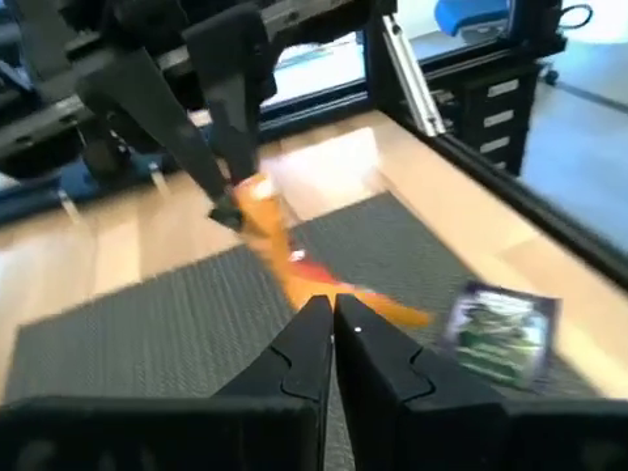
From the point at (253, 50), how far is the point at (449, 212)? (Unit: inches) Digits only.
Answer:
10.5
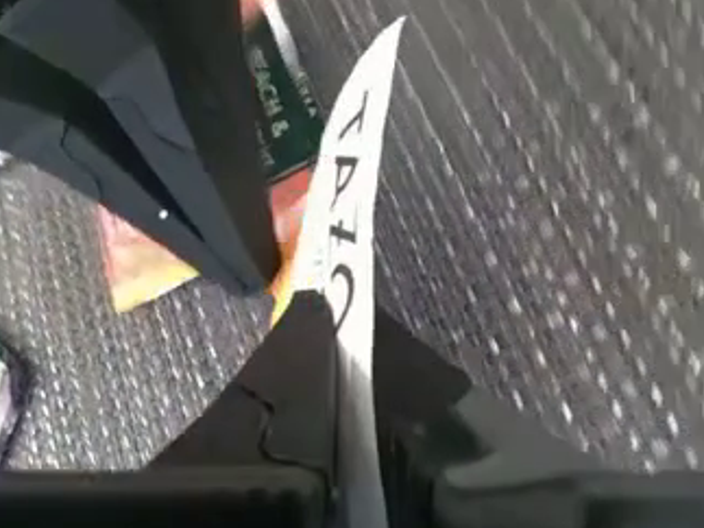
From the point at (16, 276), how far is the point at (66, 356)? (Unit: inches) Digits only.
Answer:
1.5
